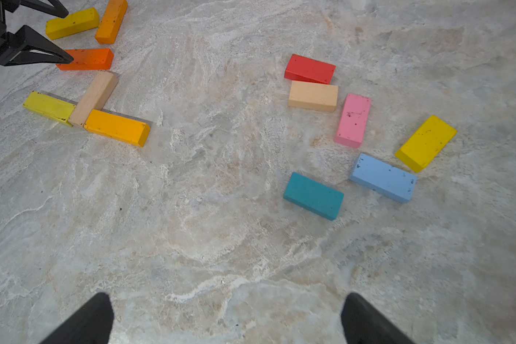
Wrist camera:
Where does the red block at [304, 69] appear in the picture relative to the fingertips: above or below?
In the picture, the red block at [304, 69] is above the fingertips.
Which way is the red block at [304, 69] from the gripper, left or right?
For the red block at [304, 69], it's right.
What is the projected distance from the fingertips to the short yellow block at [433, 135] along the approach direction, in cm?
Estimated 20.5cm.
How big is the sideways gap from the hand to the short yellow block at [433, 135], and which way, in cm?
My estimate is 23.1cm right.
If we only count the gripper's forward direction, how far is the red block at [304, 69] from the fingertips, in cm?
The red block at [304, 69]: 29.3cm.
